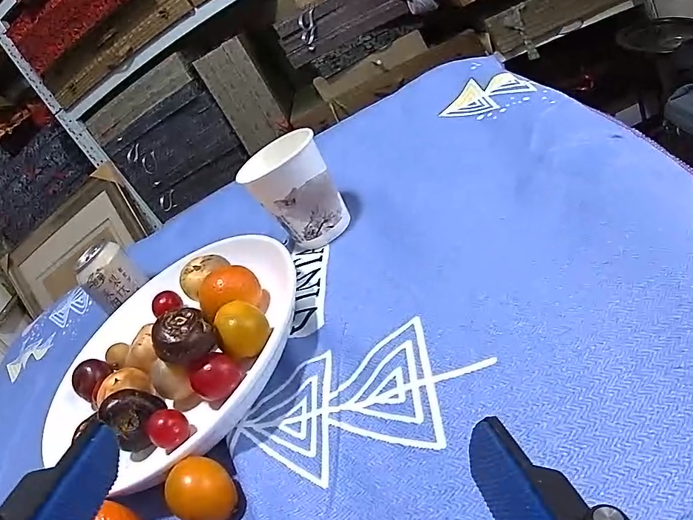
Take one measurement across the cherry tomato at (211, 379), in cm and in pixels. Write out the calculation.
True size ≈ 3.0 cm
Opposite edges: (198, 393), (231, 359)
Size in pixels = √((231 - 198)² + (393 - 359)²) = 47 px
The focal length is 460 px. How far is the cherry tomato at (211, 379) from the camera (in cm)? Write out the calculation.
Distance from the camera = focal length × true size / size in pixels = 460 × 3.0 / 47 = 29.4 cm
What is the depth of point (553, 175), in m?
0.27
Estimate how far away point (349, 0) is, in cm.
108.4
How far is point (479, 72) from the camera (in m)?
0.44
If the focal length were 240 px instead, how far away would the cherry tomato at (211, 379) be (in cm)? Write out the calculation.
Distance from the camera = focal length × true size / size in pixels = 240 × 3.0 / 47 = 15.3 cm
